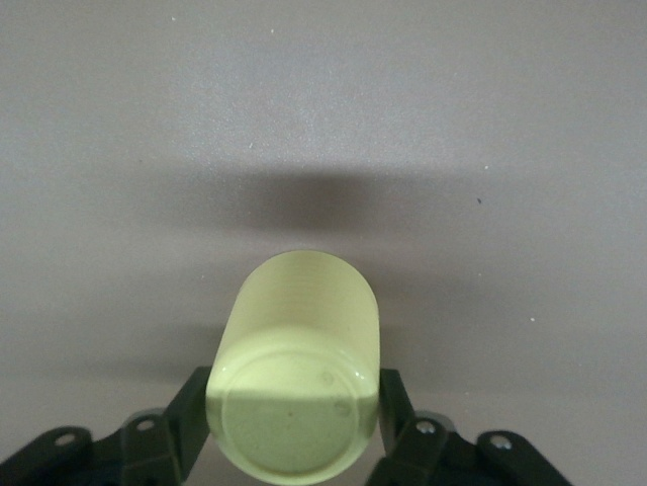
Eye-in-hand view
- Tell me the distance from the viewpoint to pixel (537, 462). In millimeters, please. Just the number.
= 96
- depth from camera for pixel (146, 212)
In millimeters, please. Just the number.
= 194
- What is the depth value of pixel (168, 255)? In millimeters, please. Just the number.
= 198
